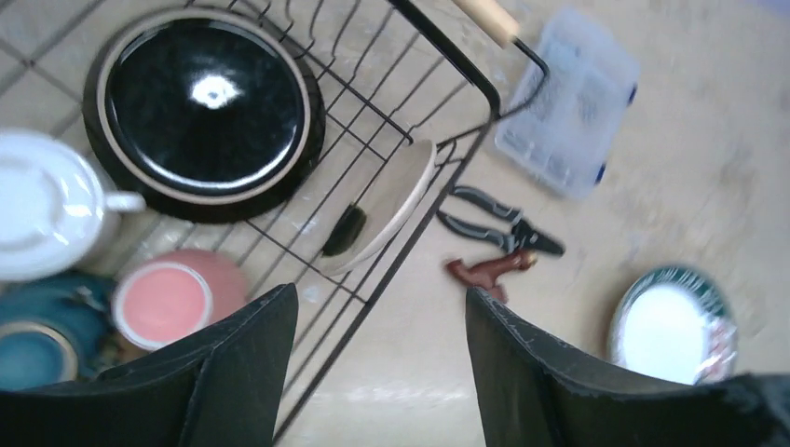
Which horizontal direction in the frame leads the white cup to the dark plate @ (204, 112)?
=> right
Image-space vertical direction needed to move the dark plate @ (204, 112) onto the white cup: up or down?
=> down
